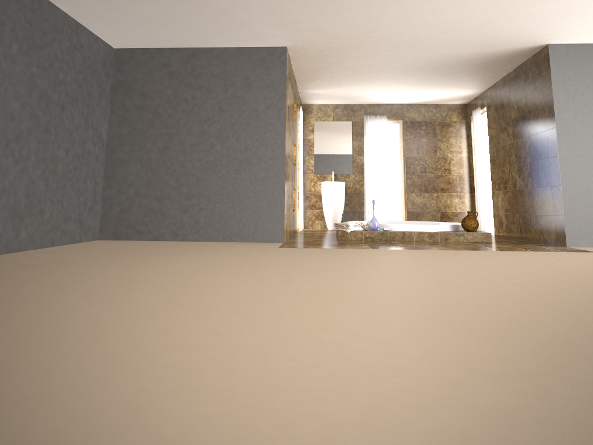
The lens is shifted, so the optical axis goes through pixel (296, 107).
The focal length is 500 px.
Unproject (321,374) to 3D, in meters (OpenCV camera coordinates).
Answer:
(0.07, 0.73, 1.36)

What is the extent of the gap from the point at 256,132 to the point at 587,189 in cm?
408

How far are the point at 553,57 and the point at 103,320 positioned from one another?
6.11 m

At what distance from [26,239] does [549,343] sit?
462cm

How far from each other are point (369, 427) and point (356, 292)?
1648 mm

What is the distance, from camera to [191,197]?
6.28 m

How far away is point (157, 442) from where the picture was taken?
37.9 inches

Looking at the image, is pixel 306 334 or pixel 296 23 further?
pixel 296 23

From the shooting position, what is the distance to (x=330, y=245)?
5.70 m

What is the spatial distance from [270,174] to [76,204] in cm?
228

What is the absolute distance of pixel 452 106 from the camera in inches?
399

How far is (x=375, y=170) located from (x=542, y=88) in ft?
13.3

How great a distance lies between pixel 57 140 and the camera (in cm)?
531

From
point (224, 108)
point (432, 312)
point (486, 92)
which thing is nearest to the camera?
point (432, 312)

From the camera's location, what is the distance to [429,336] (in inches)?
69.4

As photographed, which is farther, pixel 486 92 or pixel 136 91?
pixel 486 92

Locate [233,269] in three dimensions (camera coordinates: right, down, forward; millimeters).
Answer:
(-452, 1154, 3570)

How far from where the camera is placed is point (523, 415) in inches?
43.4

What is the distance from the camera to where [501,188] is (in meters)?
8.10

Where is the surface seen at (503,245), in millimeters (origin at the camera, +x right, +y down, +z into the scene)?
(2462, 1648, 5951)

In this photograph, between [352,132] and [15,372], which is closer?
[15,372]

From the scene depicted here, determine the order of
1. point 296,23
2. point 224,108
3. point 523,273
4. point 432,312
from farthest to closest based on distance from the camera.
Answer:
point 224,108, point 296,23, point 523,273, point 432,312

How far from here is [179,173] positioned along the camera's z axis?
635 centimetres
